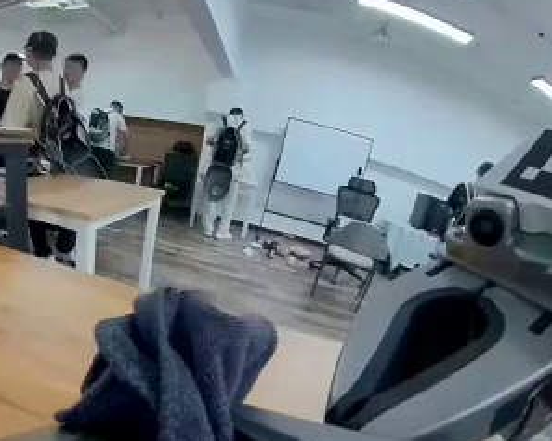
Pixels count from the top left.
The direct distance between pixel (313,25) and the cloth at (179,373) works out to 15 ft.
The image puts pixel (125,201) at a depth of 4 ft.
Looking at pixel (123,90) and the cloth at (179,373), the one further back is pixel (123,90).
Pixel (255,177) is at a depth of 13 ft.
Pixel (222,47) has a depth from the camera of 9 ft.
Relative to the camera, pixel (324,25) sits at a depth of 12 ft.
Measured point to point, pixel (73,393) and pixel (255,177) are 13 ft apart.
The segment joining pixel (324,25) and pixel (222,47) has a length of 6 ft.
